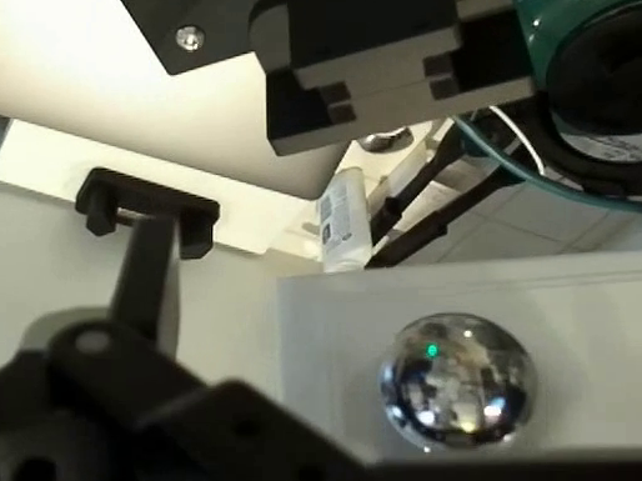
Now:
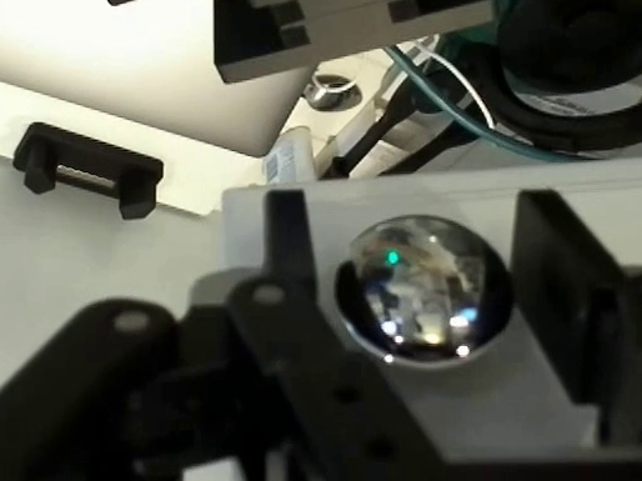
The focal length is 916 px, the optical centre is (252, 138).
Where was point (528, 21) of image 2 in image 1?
[575, 68]
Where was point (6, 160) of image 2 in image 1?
[69, 203]
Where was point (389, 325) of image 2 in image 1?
[427, 414]
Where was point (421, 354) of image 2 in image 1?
[453, 438]
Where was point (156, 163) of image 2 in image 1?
[212, 204]
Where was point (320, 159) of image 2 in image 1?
[372, 199]
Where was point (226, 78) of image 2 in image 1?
[278, 150]
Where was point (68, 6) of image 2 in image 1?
[127, 61]
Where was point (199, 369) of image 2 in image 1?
on the gripper
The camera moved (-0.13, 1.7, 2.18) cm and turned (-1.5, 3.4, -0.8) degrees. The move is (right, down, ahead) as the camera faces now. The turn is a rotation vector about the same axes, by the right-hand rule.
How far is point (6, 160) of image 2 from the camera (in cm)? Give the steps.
Same point in image 1: (69, 203)
Lens distortion: small
With the camera's turn undone = (69, 203) rotated by (1.5, -3.4, 0.8) degrees = (11, 177)
Disparity in y = 177 - 160 = 17 px
Pixels from centre = 177 - 138 = 39 px
Depth = (focal length * move down - pixels from centre * move ahead) / disparity = (916 * 1.7 - 39 * 2.18) / 17 = (1557.2 - 85.02) / 17 = 1472.18 / 17 = 86.6 cm
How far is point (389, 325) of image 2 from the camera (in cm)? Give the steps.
Same point in image 1: (427, 414)
Lens distortion: small
With the camera's turn undone = (427, 414) rotated by (1.5, -3.4, 0.8) degrees = (367, 388)
Disparity in y = 388 - 325 = 63 px
Pixels from centre = 388 - 138 = 250 px
Depth = (focal length * move down - pixels from centre * move ahead) / disparity = (916 * 1.7 - 250 * 2.18) / 63 = (1557.2 - 545) / 63 = 1012.2 / 63 = 16.1 cm
